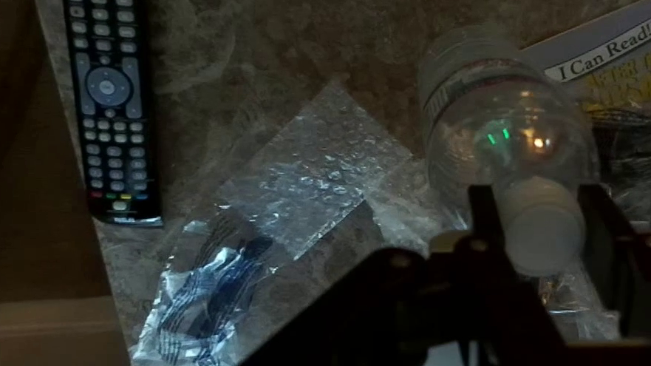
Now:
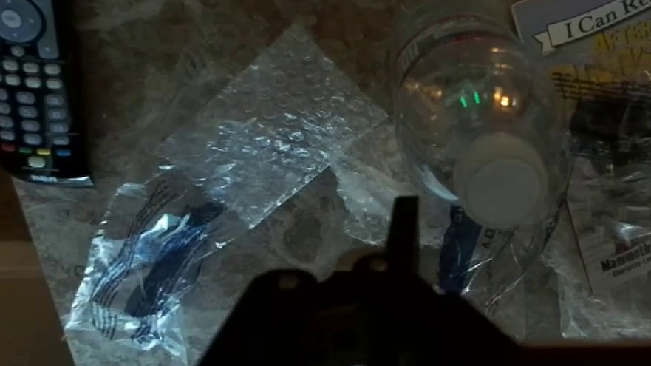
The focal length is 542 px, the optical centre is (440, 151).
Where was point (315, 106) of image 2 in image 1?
[350, 149]
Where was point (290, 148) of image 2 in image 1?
[330, 186]
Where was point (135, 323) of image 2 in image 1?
[195, 350]
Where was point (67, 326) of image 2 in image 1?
[134, 356]
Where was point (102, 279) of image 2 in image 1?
[167, 310]
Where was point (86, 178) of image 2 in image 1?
[158, 219]
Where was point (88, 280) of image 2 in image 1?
[155, 311]
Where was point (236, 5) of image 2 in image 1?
[284, 67]
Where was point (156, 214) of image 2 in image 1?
[216, 247]
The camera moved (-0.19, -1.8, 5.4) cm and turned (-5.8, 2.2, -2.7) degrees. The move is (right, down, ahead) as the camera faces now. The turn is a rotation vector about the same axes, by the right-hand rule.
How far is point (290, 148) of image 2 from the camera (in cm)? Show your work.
Same point in image 1: (330, 186)
Lens distortion: small
With the camera's turn undone = (330, 186) rotated by (5.8, -2.2, 2.7) degrees = (308, 125)
Disparity in y = 125 − 148 = -23 px
Pixels from centre = 125 − 151 = -26 px
Depth = (focal length × move down − pixels from centre × move ahead) / disparity = (542 × (-1.8) − (-26) × 5.4) / (-23) = (-975.6 − (-140.4)) / (-23) = -835.2 / (-23) = 36.3 cm
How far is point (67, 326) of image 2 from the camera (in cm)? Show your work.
Same point in image 1: (134, 356)
Lens distortion: small
With the camera's turn undone = (134, 356) rotated by (5.8, -2.2, 2.7) degrees = (108, 284)
Disparity in y = 284 − 326 = -42 px
Pixels from centre = 284 − 151 = 133 px
Depth = (focal length × move down − pixels from centre × move ahead) / disparity = (542 × (-1.8) − 133 × 5.4) / (-42) = (-975.6 − 718.2) / (-42) = -1693.8 / (-42) = 40.3 cm
